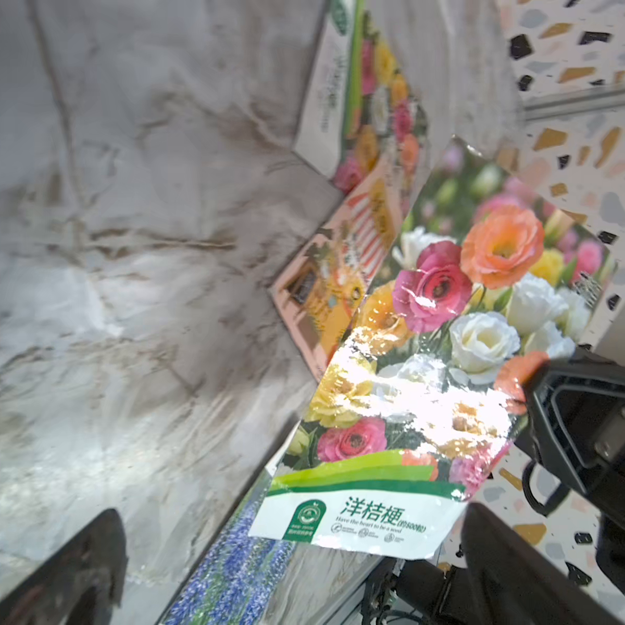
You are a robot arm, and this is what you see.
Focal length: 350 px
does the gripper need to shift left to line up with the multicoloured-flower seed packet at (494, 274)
No
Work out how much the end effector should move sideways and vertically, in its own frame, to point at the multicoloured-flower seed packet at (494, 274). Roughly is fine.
It's 8 cm to the right and 4 cm up in the gripper's frame.
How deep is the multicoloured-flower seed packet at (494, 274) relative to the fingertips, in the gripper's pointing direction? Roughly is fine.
Around 8 cm to go.
